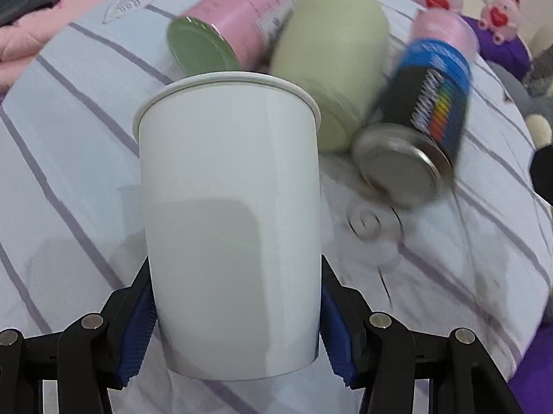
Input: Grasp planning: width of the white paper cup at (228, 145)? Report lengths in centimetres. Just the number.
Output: 5.2
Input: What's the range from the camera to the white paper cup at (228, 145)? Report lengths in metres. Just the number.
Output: 0.080
